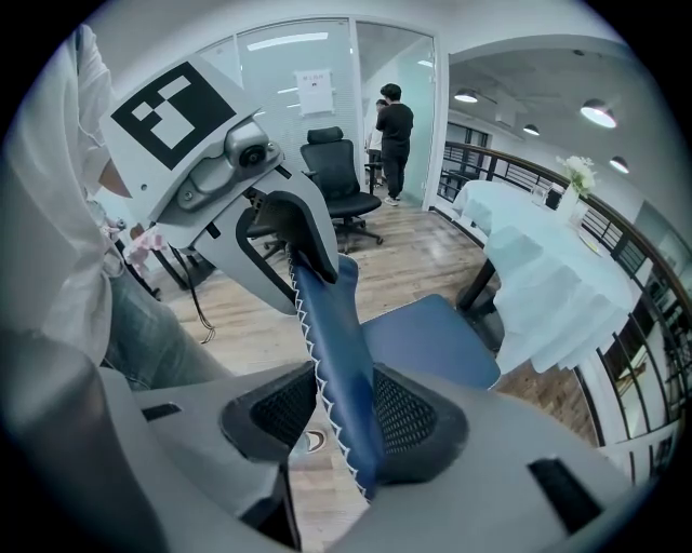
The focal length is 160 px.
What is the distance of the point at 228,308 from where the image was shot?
1.174 metres

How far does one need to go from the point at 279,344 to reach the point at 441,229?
203.3cm

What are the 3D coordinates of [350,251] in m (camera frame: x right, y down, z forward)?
(0.041, -0.301, 1.580)

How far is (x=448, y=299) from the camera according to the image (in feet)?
3.527

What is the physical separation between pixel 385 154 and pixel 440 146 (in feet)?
2.457

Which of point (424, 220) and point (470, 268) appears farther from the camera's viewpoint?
point (424, 220)

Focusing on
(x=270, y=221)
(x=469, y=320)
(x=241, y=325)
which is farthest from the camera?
(x=241, y=325)

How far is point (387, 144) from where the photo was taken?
1767 millimetres

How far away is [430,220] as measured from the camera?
1909mm

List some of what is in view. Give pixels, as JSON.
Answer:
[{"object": "backrest", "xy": [335, 347]}]

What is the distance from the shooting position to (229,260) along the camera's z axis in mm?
94

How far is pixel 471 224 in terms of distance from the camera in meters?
1.617

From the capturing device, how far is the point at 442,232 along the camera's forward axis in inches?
66.72

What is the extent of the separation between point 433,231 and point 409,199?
1.044 m

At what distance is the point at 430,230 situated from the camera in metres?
1.742

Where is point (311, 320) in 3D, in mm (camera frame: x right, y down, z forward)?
(-24, 27, 110)

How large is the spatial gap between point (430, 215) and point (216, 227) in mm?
2478

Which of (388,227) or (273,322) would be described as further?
(388,227)
